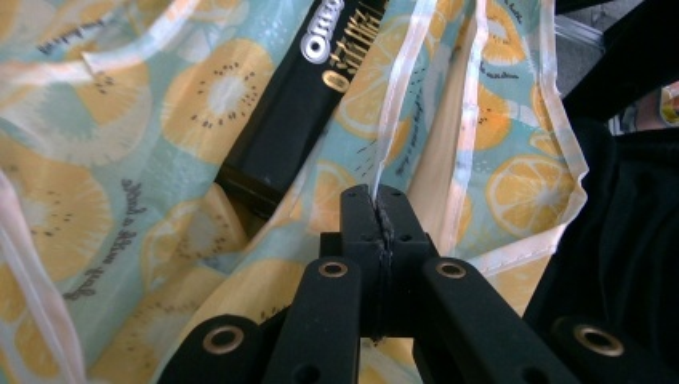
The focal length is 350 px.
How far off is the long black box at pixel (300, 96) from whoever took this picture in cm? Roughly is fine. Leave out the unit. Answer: 15
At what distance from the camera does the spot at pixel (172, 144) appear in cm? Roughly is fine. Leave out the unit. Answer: 14
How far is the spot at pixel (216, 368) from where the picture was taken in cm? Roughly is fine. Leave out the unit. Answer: 5
